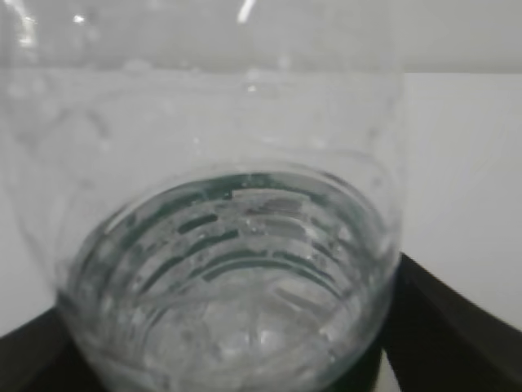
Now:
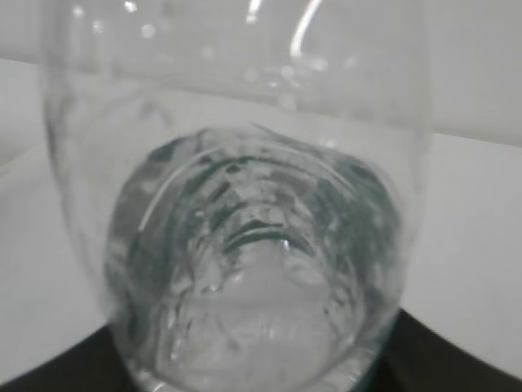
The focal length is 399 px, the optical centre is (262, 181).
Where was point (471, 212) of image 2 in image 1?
[498, 157]
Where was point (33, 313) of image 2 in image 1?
out of view
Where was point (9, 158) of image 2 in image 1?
out of view
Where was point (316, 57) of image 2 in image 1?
out of view
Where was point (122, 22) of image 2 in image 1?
out of view
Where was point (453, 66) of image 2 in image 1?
out of view
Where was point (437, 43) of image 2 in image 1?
out of view
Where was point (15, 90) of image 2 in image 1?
out of view
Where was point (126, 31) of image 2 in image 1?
out of view
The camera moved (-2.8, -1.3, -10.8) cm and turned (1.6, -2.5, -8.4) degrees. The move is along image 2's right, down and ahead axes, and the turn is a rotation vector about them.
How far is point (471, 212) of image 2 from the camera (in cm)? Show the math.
In image 1: (498, 157)
Lens distortion: small
Corrected for the turn = (498, 157) rotated by (-1.6, 2.5, 8.4) degrees = (522, 205)
Parallax in x = 522 − 471 = 51 px
Pixels from centre = 522 − 262 = 260 px
Depth = (focal length × move right − pixels from centre × move ahead) / parallax = (399 × (-2.8) − 260 × (-10.8)) / 51 = (-1117.2 − (-2808)) / 51 = 1690.8 / 51 = 33.2 cm
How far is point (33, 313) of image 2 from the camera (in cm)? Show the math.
In image 1: out of view, so can't triangulate
Estimated depth ≈ 24.8 cm
